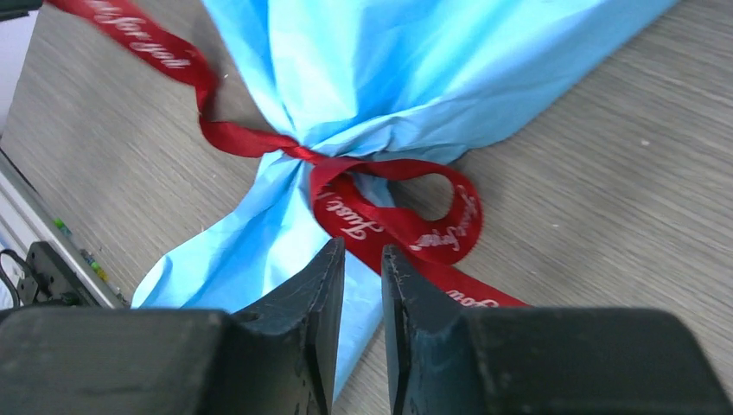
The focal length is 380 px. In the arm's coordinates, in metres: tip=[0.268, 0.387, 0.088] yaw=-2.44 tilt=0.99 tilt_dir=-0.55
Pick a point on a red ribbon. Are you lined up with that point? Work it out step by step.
Red ribbon: at (438, 241)
Where the gripper would land if lowered straight down: (382, 247)
Gap right in the image ~ 0.022 m
Gap up in the image ~ 0.003 m
Image right, in the arm's axes = (cos(yaw), sin(yaw)) = (cos(-2.44), sin(-2.44)) = (-0.764, -0.645)
Image up, in the arm's axes = (-sin(yaw), cos(yaw)) = (0.645, -0.764)
Move = gap right * image right + gap up * image up = 0.022 * (-0.764, -0.645) + 0.003 * (0.645, -0.764) = (-0.015, -0.016) m
Goal = tip + move = (0.268, 0.387) + (-0.015, -0.016) = (0.253, 0.371) m
Distance to move = sqrt((-0.015)**2 + (-0.016)**2) = 0.022 m
Lined up (within 0.02 m)? 0.022 >= 0.02, so no
